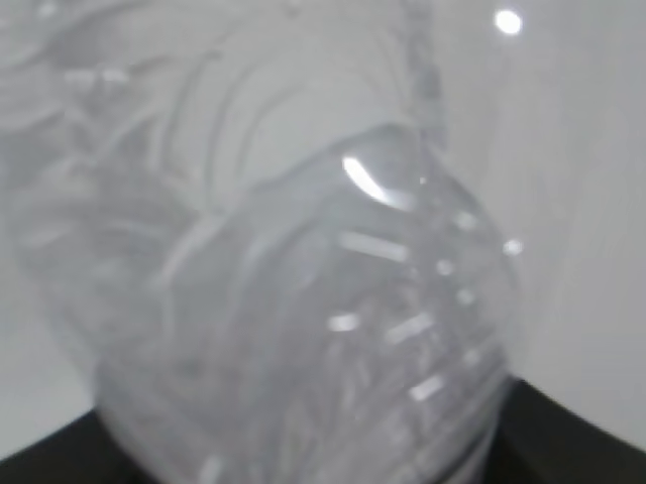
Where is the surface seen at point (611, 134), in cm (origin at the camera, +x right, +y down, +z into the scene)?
(19.2, -6.0, 33.6)

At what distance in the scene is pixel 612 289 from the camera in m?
0.310

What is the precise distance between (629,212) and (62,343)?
35.4cm

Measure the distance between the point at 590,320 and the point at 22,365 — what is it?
32.5 cm

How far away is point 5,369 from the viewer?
25.2 centimetres

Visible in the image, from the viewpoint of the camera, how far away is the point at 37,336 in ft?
0.876

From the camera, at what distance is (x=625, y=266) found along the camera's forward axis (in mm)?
314

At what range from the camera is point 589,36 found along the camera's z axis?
354 mm

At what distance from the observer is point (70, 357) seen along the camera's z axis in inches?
11.23

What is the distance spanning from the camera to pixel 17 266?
24.6 cm

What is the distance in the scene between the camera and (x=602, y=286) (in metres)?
0.311

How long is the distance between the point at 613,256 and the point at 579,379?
8.0 cm

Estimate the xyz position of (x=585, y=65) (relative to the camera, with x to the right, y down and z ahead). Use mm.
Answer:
(182, -111, 349)

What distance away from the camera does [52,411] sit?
28.0 cm

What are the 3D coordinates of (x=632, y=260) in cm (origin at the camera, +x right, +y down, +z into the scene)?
(19.3, 2.3, 31.4)
